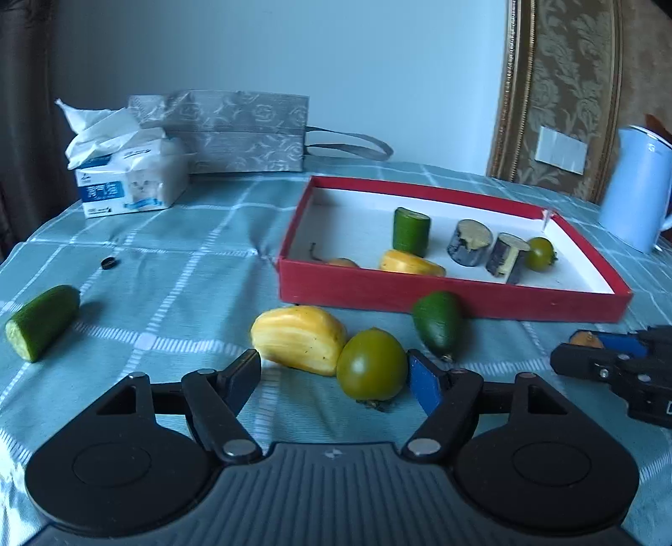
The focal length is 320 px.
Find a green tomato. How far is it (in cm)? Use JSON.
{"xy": [372, 363], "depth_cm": 14.0}
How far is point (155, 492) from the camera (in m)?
0.042
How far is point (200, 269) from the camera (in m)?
0.236
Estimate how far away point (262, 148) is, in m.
0.421
